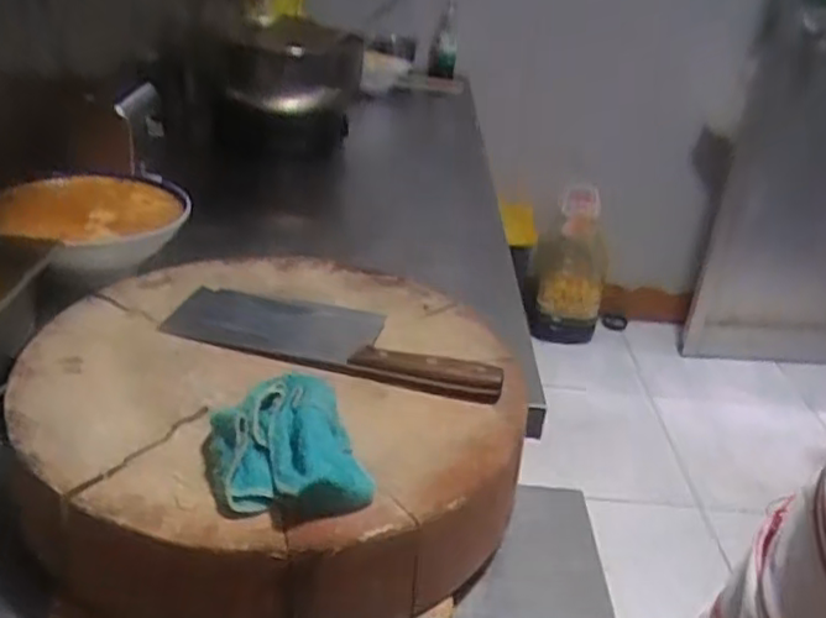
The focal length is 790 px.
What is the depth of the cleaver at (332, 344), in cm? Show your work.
Endpoints: (181, 305), (504, 377)
Real size ~ 29.8 cm
Size in the image = sqrt((504 - 181)**2 + (377 - 305)**2) = 331 px
Depth = focal length * real size / size in the image = 790 * 29.8 / 331 = 71.1 cm
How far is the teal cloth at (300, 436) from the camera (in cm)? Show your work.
Endpoints: (208, 478), (372, 478)
Real size ~ 11.3 cm
Size in the image = 372 - 208 = 164 px
Depth = focal length * real size / size in the image = 790 * 11.3 / 164 = 54.4 cm
